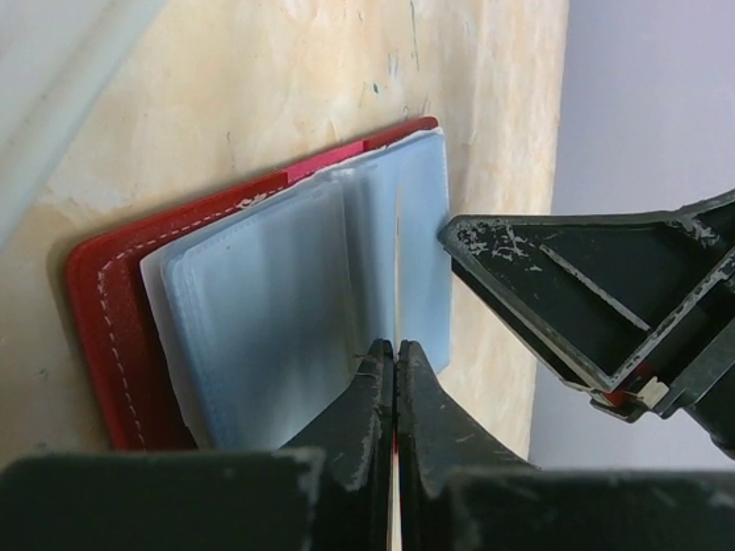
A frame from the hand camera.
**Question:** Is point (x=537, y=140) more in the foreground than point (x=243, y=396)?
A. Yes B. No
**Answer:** B.

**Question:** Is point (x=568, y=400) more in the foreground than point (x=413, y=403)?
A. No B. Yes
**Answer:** A.

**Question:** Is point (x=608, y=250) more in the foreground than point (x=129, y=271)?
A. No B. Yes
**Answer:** A.

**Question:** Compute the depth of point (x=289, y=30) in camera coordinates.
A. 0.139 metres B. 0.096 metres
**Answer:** A.

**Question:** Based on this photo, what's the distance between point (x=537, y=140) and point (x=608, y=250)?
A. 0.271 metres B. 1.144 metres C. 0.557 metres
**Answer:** A.

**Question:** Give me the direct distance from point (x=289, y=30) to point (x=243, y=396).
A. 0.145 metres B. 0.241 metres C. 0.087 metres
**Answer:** C.

